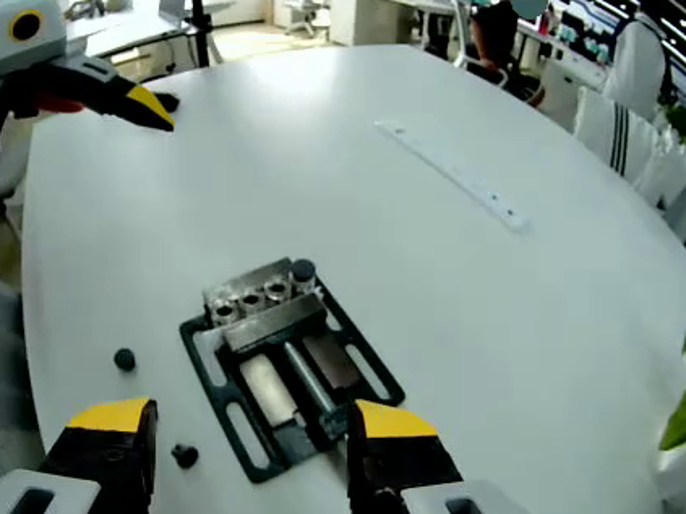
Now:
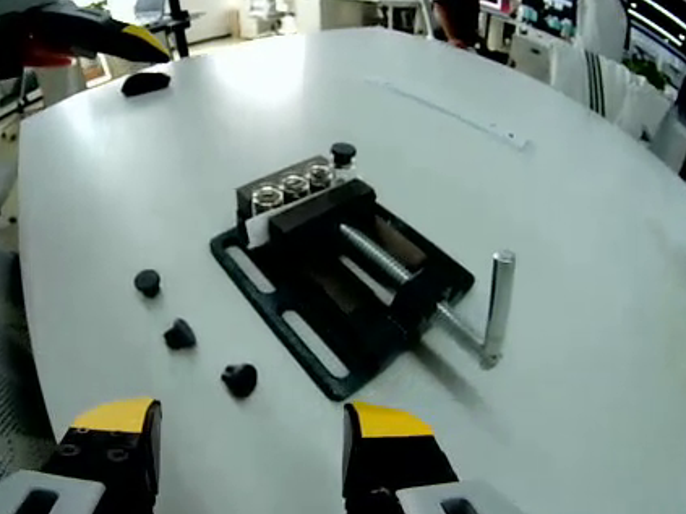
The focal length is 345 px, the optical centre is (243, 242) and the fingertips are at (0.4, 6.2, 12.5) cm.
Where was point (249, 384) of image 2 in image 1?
[191, 460]
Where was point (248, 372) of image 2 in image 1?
[192, 452]
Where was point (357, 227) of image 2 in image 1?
[300, 346]
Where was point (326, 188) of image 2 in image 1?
[281, 304]
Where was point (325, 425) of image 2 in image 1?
[246, 503]
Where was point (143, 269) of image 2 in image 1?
[122, 347]
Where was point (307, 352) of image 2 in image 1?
[239, 443]
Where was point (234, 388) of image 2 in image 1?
[180, 461]
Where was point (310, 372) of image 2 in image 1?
[240, 458]
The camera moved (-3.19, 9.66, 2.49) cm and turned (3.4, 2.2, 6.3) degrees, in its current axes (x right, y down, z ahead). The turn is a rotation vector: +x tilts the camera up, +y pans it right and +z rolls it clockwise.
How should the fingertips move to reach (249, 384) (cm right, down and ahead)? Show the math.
Same point in image 1: (191, 460)
Lens distortion: too large to triangulate
Depth by eye ≈ 17.4 cm
Right of the camera ≈ 0.3 cm
Down from the camera ≈ 7.6 cm
From the fingertips = (right, down, depth) - fingertips = (0.3, 7.6, 17.4) - (0.4, 6.2, 12.5) = (-0.1, 1.4, 4.9) cm
Between the fingers? no
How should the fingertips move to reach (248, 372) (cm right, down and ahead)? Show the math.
Same point in image 1: (192, 452)
Lens distortion: too large to triangulate
Depth by eye ≈ 17.6 cm
Right of the camera ≈ 0.3 cm
Down from the camera ≈ 6.9 cm
From the fingertips = (right, down, depth) - fingertips = (0.3, 6.9, 17.6) - (0.4, 6.2, 12.5) = (-0.1, 0.7, 5.1) cm
Between the fingers? no
